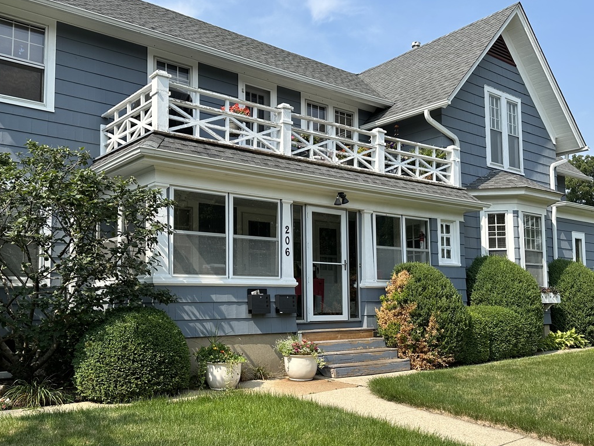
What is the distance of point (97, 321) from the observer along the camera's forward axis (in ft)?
23.2

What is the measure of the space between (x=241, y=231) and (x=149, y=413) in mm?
4005

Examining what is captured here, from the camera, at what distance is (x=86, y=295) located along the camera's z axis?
715 centimetres

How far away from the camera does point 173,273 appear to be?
27.0ft

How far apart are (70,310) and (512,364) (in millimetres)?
8081

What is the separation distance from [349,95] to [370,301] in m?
5.76

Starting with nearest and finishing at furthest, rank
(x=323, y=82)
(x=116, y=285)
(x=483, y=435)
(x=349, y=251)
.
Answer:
(x=483, y=435), (x=116, y=285), (x=349, y=251), (x=323, y=82)

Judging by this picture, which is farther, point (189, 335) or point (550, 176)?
point (550, 176)

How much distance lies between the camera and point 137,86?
10969 mm

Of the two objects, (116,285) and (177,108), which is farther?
(177,108)

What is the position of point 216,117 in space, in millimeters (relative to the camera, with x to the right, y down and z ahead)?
(-1474, -1906, 9724)

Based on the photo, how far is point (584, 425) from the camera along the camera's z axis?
5.78 meters

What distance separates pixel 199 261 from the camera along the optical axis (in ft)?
28.2

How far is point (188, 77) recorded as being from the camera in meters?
11.8

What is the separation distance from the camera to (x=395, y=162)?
41.3 ft

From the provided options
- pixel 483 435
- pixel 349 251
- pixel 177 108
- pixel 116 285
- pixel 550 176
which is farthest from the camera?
pixel 550 176

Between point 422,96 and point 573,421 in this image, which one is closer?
point 573,421

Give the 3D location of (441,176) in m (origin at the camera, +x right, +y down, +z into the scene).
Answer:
(3.57, -1.13, 13.43)

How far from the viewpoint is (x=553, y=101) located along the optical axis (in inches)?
677

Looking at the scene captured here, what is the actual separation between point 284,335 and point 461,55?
406 inches

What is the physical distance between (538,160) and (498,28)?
4350 millimetres

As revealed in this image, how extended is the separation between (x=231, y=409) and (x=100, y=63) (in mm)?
7577

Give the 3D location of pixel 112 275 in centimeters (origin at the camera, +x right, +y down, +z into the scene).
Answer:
(-263, 74, 740)
